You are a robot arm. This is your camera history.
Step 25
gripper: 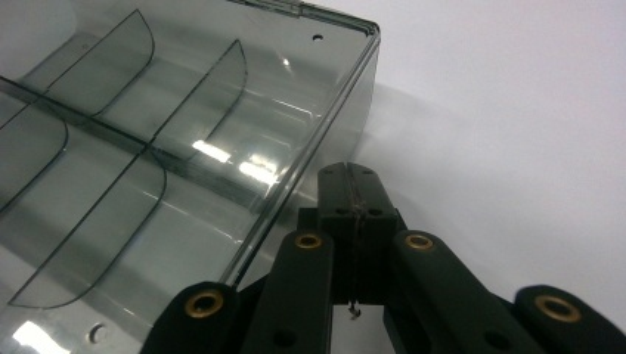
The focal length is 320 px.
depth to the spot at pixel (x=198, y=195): 5.3 inches
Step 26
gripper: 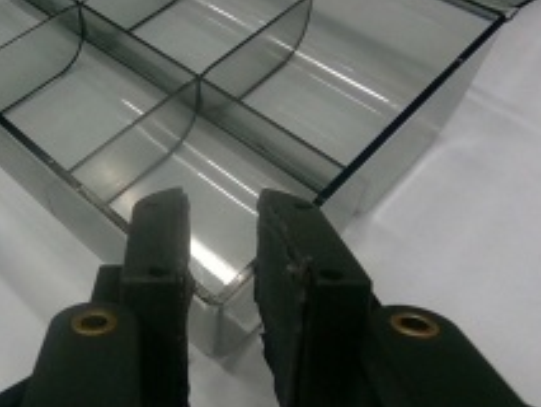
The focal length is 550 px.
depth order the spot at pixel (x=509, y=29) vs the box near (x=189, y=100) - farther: the spot at pixel (x=509, y=29)
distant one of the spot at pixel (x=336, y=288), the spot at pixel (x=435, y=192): the spot at pixel (x=435, y=192)
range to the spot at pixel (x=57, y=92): 7.7 inches
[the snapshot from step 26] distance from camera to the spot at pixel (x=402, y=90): 8.1 inches
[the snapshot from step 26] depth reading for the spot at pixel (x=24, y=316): 5.8 inches
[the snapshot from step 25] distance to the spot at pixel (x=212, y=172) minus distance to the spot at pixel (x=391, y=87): -0.9 inches
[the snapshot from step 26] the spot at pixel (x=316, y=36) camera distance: 8.4 inches
